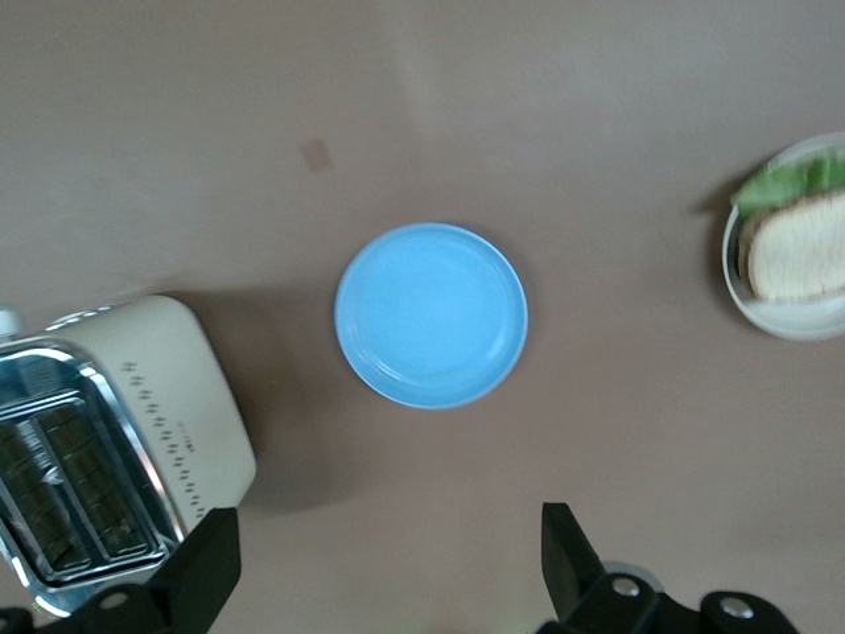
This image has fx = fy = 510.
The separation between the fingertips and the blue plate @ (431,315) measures 39.0 centimeters.
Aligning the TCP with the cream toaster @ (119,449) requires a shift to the left.
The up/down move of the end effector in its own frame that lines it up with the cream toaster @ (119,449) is 5.9 centimeters down.
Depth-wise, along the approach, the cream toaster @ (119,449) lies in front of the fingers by 23.3 centimeters.
